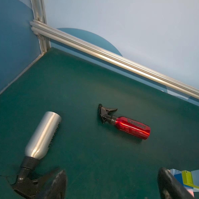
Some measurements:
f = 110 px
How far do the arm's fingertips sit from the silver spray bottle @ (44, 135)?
approx 0.243 m
